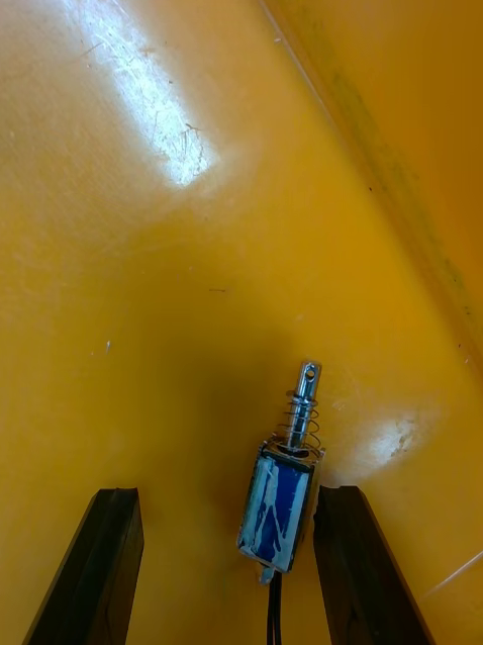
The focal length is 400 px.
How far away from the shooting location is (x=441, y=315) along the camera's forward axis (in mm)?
117

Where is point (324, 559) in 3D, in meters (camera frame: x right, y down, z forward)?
(0.020, 0.057, 0.097)

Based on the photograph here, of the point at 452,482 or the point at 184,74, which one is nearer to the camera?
the point at 184,74

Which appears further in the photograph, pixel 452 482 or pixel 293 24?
pixel 452 482

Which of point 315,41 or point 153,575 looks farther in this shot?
point 153,575

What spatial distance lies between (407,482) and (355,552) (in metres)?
0.05

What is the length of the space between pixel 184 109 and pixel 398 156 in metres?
0.06

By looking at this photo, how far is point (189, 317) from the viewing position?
10.5cm

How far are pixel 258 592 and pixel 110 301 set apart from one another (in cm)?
10.0

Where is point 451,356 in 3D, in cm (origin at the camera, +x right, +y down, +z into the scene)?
(6.3, 1.0, 12.1)

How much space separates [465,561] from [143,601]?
10.6 centimetres

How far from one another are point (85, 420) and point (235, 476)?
0.149ft

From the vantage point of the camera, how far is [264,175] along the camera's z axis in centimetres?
10.2

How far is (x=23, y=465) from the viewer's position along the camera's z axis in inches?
4.11

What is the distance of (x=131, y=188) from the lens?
0.10 m

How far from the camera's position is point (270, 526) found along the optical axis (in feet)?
0.34

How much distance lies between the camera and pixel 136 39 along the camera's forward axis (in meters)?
0.09

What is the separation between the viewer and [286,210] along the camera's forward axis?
10.4cm

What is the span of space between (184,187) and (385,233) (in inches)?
2.21

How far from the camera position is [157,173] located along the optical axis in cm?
9.7

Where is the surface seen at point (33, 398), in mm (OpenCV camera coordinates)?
(-54, 20, 102)
